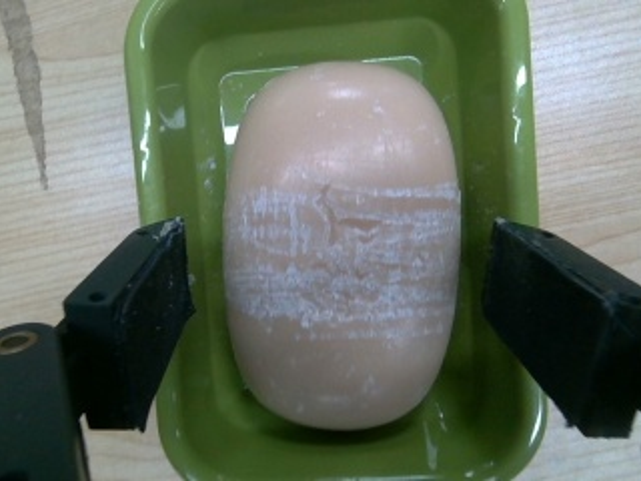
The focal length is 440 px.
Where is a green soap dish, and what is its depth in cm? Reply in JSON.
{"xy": [209, 47], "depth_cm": 12.6}
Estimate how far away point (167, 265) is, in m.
0.085
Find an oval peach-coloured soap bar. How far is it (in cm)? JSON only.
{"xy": [343, 195], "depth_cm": 8.4}
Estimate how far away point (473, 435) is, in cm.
10.4
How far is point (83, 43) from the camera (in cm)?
14.0
